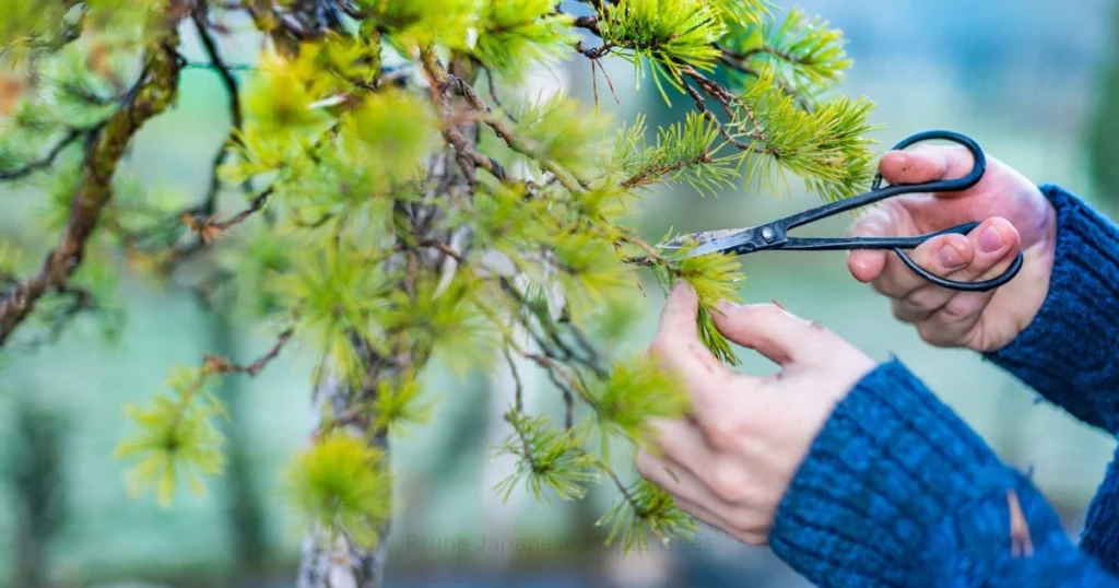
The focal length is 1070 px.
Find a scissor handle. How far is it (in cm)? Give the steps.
Location: (904, 257)
Opposite edges: (788, 238), (1021, 268)
Span in the image = √((1021 - 788)² + (268 - 238)²) = 235 px
True span ≈ 11.1 cm
Distance = focal length × true span / span in the image = 1070 × 11.1 / 235 = 50.5 cm
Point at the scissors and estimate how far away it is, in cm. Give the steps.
Location: (876, 193)
Opposite edges: (664, 244), (1021, 251)
Span in the image = √((1021 - 664)² + (251 - 244)²) = 357 px
True span ≈ 16.8 cm
Distance = focal length × true span / span in the image = 1070 × 16.8 / 357 = 50.4 cm
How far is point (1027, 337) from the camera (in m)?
0.582
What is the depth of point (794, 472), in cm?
41.2
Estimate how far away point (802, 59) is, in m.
0.503
